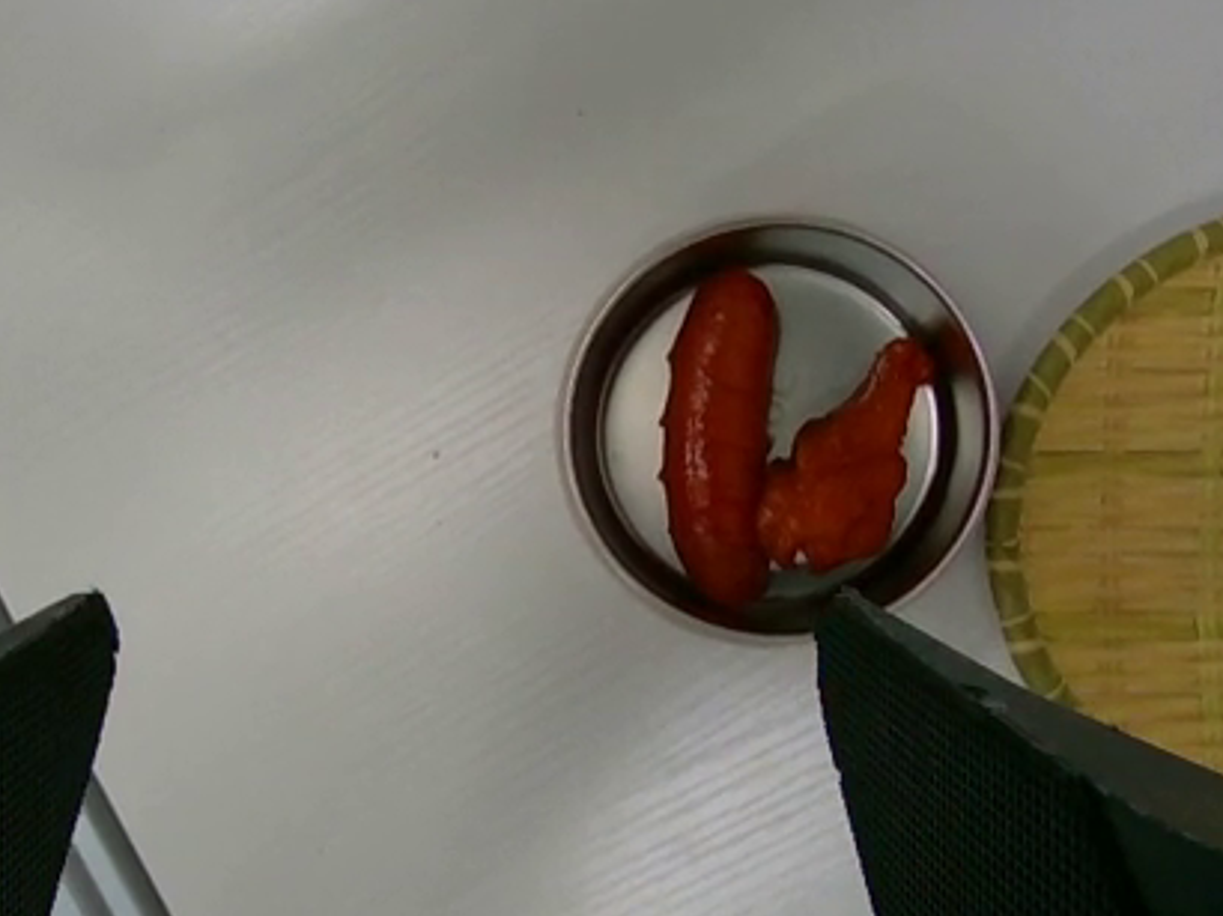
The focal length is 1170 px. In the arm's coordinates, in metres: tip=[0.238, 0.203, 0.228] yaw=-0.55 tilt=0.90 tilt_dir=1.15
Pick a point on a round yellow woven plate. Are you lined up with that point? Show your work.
Round yellow woven plate: pixel (1218, 481)
Where the gripper would land if it went straight down: (573, 541)
Error right in the picture: about 0.181 m
Error up in the picture: about 0.020 m
Picture right, in the arm's axes = (cos(yaw), sin(yaw)) = (cos(-0.55), sin(-0.55)) = (0.853, -0.523)
Picture up, in the arm's axes = (-sin(yaw), cos(yaw)) = (0.523, 0.853)
Move = error right * picture right + error up * picture up = 0.181 * (0.853, -0.523) + 0.020 * (0.523, 0.853) = (0.165, -0.078) m
Target = tip + move = (0.238, 0.203) + (0.165, -0.078) = (0.403, 0.125) m
Distance to move = sqrt(0.165^2 + (-0.078)^2) = 0.183 m
Lined up (within 0.02 m)? 0.183 >= 0.02, so no
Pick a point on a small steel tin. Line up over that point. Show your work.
Small steel tin: pixel (848, 293)
Where the gripper would land if it went straight down: (573, 541)
Error right in the picture: about 0.081 m
Error up in the picture: about 0.073 m
Picture right, in the arm's axes = (cos(yaw), sin(yaw)) = (cos(-0.55), sin(-0.55)) = (0.853, -0.523)
Picture up, in the arm's axes = (-sin(yaw), cos(yaw)) = (0.523, 0.853)
Move = error right * picture right + error up * picture up = 0.081 * (0.853, -0.523) + 0.073 * (0.523, 0.853) = (0.107, 0.020) m
Target = tip + move = (0.238, 0.203) + (0.107, 0.020) = (0.345, 0.223) m
Distance to move = sqrt(0.107^2 + 0.020^2) = 0.109 m
Lined up to begin with (within 0.02 m)? 0.109 >= 0.02, so no
